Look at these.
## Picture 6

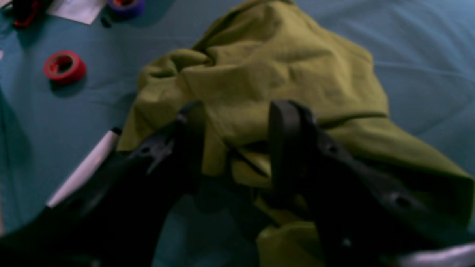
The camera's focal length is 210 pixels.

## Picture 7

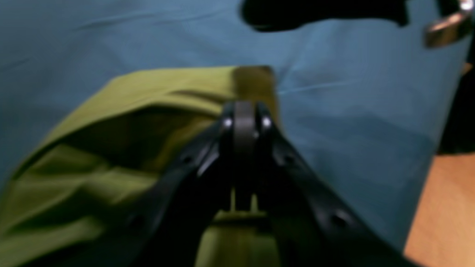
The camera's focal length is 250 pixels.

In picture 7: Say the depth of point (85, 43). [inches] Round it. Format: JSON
{"answer_in": 11}
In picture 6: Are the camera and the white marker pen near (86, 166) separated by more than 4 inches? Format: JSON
{"answer": true}
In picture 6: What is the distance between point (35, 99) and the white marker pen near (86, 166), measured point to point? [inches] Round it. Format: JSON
{"answer_in": 5}
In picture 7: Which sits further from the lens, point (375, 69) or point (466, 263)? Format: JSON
{"answer": "point (466, 263)"}
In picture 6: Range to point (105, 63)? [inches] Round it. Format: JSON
{"answer_in": 12}
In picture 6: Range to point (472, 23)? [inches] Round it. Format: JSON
{"answer_in": 13}
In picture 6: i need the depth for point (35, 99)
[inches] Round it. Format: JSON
{"answer_in": 11}
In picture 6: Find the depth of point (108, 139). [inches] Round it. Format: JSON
{"answer_in": 10}
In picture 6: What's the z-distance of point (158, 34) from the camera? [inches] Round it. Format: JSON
{"answer_in": 13}
